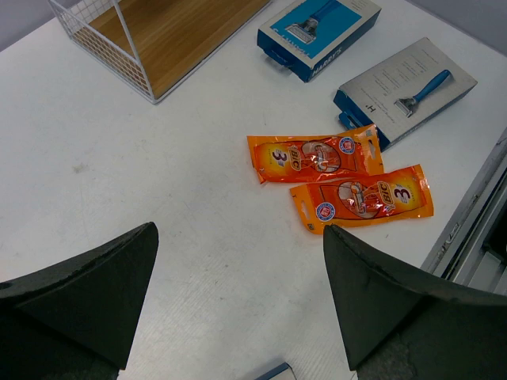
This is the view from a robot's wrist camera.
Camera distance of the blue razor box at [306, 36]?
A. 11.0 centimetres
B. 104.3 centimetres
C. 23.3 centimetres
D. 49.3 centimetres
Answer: D
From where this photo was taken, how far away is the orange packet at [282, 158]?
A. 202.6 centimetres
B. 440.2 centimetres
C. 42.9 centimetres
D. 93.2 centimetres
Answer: C
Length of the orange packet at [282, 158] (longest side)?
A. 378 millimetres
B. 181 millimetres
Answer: B
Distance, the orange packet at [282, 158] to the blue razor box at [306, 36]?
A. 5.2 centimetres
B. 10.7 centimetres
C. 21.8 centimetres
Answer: C
